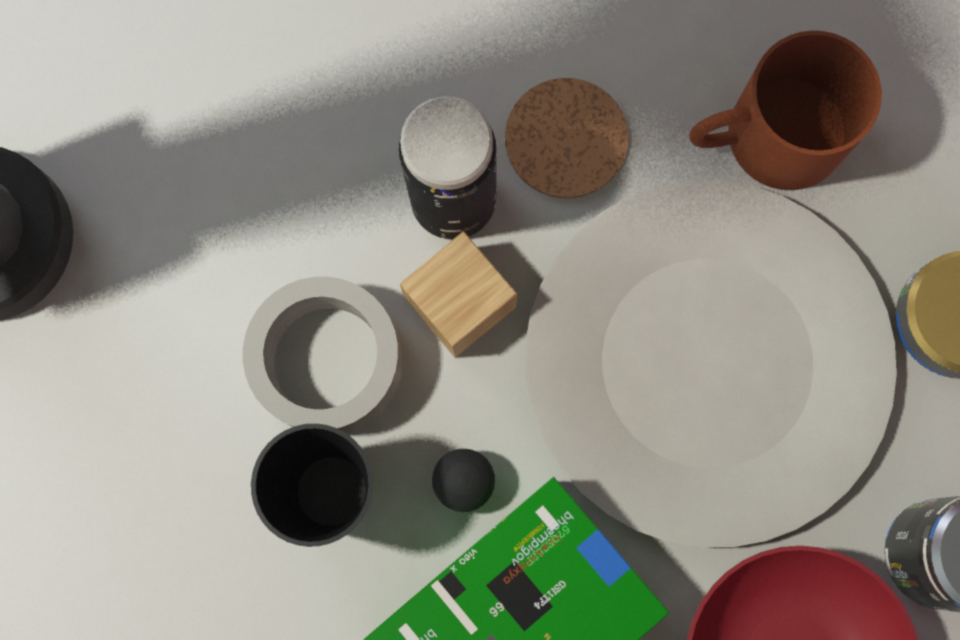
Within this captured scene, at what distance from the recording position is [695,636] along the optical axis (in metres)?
0.89

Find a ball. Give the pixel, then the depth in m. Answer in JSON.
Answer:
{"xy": [463, 480], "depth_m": 0.902}

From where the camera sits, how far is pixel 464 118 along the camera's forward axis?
2.736 ft

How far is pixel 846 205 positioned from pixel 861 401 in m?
0.14

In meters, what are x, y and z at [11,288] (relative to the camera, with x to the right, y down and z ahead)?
(-0.319, -0.021, 0.934)

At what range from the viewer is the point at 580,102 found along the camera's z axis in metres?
0.98

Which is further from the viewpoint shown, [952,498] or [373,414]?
[373,414]

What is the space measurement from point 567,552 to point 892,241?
1.071 ft

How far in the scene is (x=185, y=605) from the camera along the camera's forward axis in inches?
36.71

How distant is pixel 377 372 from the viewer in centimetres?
90.9

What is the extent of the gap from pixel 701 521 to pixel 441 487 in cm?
17.8

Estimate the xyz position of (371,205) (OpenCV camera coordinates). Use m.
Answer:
(-0.077, -0.082, 0.977)

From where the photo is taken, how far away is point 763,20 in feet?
3.27

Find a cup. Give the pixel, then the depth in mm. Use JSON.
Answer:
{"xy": [311, 485], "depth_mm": 941}

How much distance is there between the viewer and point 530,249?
970 mm

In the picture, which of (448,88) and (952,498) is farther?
(448,88)

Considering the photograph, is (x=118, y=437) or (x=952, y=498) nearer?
(x=952, y=498)

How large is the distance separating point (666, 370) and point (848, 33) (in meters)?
0.28

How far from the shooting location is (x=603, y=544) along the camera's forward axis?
2.862 ft
